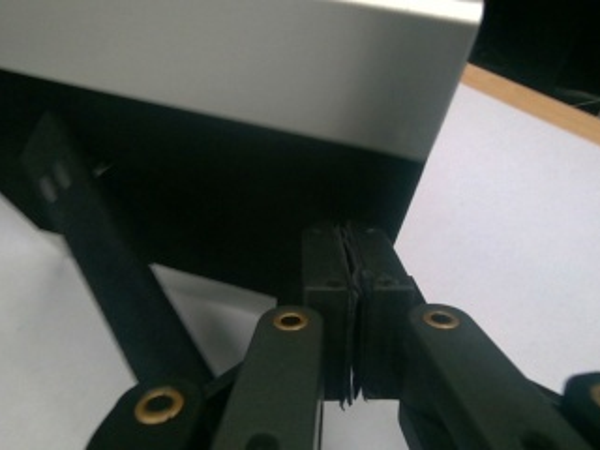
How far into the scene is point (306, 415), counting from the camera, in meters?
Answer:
around 0.050 m
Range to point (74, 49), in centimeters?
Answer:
around 10.5 cm
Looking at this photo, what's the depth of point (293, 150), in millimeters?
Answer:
around 90 mm
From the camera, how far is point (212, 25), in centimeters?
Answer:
around 8.6 cm
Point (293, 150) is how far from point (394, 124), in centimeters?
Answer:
around 2.3 cm
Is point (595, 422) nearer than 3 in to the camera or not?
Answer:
yes
